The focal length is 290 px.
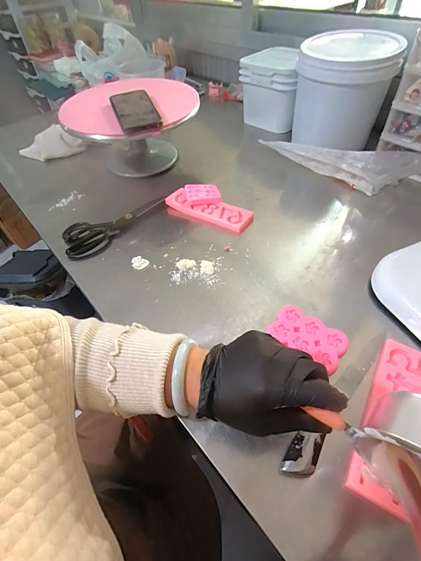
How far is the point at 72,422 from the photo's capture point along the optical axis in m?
0.31

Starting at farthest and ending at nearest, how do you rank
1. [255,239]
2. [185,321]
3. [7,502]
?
1. [255,239]
2. [185,321]
3. [7,502]

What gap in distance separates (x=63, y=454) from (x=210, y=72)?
3.959 feet

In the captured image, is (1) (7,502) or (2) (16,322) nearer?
(1) (7,502)

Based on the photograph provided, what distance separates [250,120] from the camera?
2.649 feet

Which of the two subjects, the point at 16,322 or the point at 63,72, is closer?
the point at 16,322

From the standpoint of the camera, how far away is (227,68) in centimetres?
102.8

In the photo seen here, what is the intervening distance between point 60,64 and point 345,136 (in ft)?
4.88

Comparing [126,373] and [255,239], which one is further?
[255,239]

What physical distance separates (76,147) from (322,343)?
76.6 centimetres

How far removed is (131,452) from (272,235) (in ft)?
1.54

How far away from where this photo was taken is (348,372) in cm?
35.0

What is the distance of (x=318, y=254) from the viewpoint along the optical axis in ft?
1.58

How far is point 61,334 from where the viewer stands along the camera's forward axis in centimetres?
32.2

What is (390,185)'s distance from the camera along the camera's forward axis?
1.967 feet

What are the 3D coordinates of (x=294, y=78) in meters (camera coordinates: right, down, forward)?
(0.195, -0.468, 0.672)

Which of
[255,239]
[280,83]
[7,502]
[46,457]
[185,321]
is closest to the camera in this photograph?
[7,502]

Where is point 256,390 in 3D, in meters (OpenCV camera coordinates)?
(0.039, 0.092, 0.243)

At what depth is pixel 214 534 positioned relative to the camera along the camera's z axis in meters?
0.53

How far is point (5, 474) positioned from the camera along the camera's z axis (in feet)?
0.79

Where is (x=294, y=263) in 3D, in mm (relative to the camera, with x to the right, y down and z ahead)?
(136, -27, 470)

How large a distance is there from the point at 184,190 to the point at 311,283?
315 mm

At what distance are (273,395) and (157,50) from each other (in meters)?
1.20
